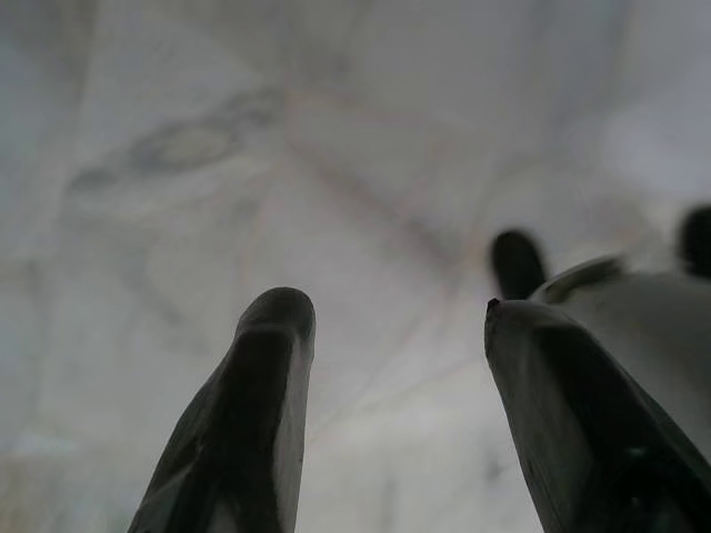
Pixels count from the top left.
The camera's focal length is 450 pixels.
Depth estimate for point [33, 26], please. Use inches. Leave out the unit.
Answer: 32.3
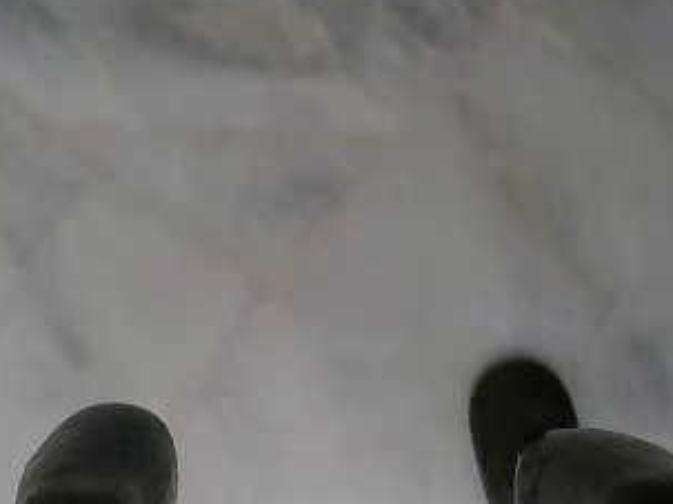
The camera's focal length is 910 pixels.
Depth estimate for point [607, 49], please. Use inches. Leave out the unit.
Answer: 25.1
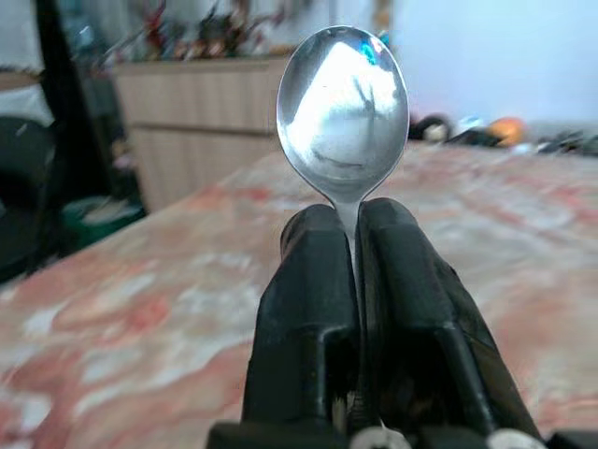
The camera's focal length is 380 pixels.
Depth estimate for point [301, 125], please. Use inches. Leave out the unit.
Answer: 4.4
